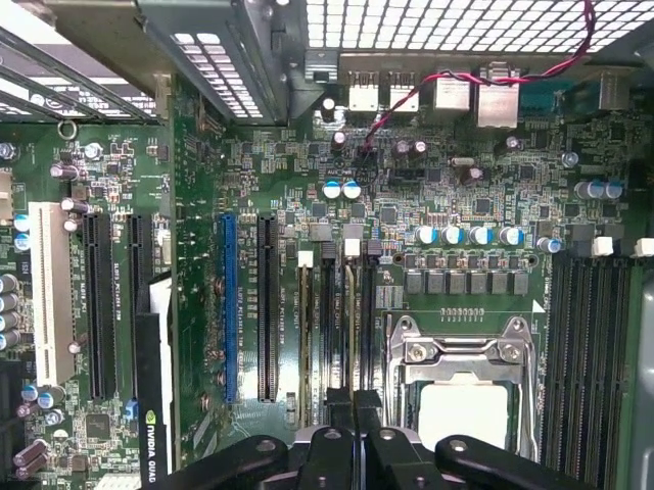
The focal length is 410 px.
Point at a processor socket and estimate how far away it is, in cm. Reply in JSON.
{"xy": [466, 393], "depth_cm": 19.6}
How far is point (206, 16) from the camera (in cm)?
8.9
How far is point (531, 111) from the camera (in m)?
0.19
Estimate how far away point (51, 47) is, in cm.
10.9
